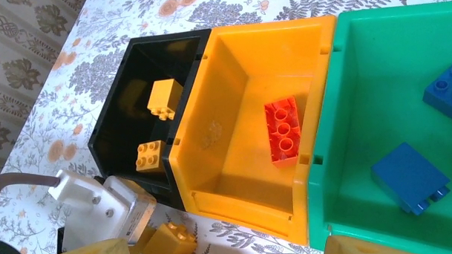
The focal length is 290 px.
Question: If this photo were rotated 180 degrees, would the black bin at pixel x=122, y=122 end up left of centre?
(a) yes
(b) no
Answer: b

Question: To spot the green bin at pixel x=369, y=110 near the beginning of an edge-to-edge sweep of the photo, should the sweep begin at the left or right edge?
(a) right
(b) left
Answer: a

